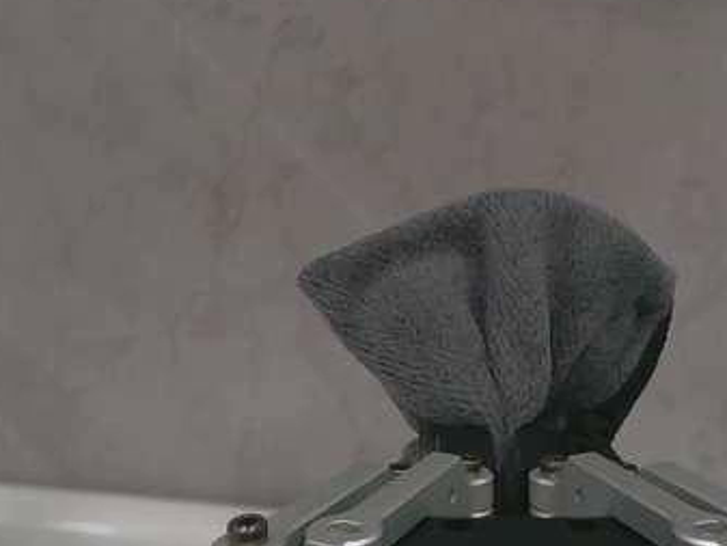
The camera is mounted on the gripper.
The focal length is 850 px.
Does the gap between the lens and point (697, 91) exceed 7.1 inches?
Yes
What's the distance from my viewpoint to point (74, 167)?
The depth is 12.4 inches.
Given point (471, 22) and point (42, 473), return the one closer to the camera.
Point (471, 22) is the nearer one.
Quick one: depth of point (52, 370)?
It's about 13.3 inches away.
